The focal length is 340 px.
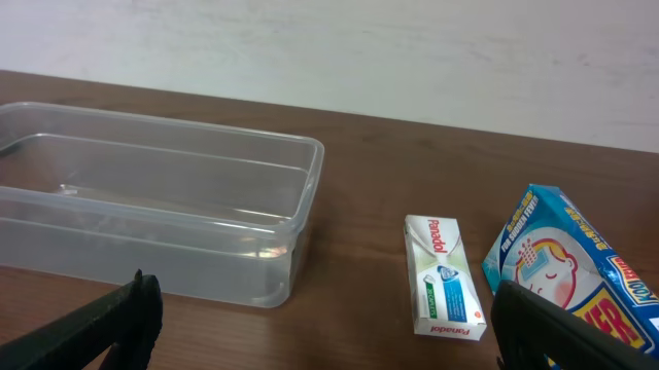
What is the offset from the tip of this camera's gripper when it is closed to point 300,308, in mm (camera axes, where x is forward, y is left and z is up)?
(183, 22, -70)

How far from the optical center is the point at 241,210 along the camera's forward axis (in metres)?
0.373

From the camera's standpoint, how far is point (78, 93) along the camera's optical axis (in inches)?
23.26

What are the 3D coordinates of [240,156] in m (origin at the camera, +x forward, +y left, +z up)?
(0.333, 0.086, 0.027)

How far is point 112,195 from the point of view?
1.228 ft

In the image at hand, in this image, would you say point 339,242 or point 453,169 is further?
point 453,169

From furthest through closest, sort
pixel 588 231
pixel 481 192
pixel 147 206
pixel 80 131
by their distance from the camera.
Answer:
pixel 481 192
pixel 147 206
pixel 80 131
pixel 588 231

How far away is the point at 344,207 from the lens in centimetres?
39.3

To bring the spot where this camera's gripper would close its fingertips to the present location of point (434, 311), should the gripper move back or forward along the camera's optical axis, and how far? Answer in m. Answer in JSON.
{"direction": "forward", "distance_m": 0.161}

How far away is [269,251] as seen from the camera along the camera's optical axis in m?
0.230

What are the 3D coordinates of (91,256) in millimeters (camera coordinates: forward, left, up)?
(263, 187, -58)

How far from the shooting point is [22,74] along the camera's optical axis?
2.115 ft

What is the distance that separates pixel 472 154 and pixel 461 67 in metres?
0.144

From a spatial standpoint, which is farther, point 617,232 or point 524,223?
point 617,232

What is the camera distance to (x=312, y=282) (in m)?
0.302

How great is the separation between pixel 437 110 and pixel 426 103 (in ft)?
0.077

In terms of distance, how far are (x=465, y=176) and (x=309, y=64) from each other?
0.306 meters

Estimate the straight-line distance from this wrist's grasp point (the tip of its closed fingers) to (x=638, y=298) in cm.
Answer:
19.6

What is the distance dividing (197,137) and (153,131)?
4.2cm

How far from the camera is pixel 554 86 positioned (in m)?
0.537

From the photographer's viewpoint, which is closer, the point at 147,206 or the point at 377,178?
the point at 147,206

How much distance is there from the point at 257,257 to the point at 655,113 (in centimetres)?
67.7

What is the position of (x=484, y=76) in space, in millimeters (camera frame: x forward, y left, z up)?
(541, -257, 175)

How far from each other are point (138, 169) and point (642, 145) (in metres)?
0.777

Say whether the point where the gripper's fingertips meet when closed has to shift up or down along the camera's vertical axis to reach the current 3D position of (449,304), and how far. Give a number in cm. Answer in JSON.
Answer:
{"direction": "down", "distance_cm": 6.0}

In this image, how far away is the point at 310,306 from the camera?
0.280 metres

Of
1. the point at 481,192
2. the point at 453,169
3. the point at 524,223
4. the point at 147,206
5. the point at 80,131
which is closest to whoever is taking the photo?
the point at 524,223
